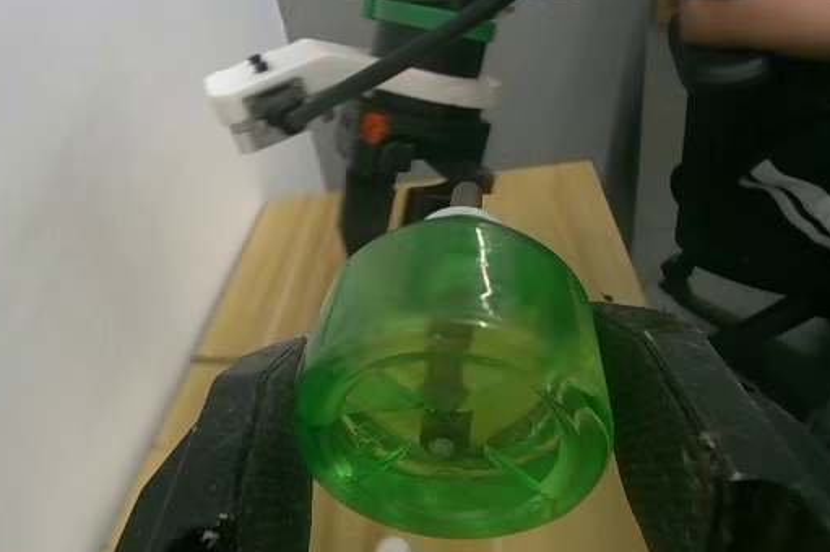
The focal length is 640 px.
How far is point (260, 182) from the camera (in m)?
0.551
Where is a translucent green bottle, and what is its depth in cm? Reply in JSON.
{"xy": [453, 406], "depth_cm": 8.4}
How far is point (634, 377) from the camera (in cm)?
8.0
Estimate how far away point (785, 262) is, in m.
0.818
